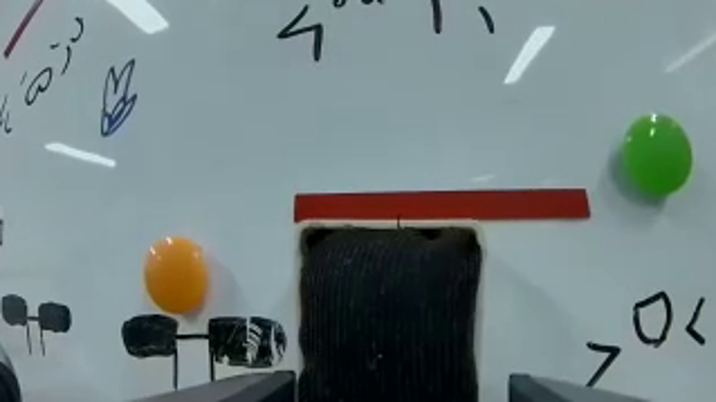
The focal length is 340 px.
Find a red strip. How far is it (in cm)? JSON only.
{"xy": [429, 203], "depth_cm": 11.6}
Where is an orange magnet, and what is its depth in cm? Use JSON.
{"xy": [176, 270], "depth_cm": 11.3}
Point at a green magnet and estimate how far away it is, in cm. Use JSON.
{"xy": [654, 147], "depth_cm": 10.3}
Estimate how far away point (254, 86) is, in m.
0.13
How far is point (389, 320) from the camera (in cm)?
8.1
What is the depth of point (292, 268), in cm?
11.9
